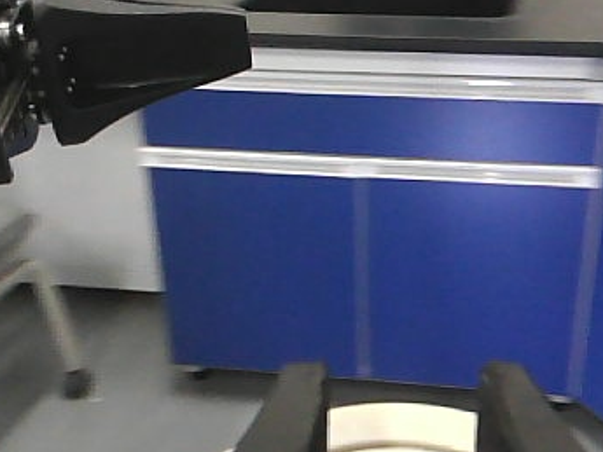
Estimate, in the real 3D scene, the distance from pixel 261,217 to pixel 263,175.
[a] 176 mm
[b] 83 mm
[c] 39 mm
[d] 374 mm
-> b
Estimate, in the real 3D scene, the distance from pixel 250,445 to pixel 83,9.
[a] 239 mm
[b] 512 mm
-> a
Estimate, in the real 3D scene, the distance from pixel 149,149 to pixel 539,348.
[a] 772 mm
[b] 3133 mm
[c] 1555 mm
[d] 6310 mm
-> a
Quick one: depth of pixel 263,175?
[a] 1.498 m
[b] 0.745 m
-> a
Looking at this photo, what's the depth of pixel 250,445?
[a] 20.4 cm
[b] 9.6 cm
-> b
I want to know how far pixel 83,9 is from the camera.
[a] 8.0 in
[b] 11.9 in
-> b
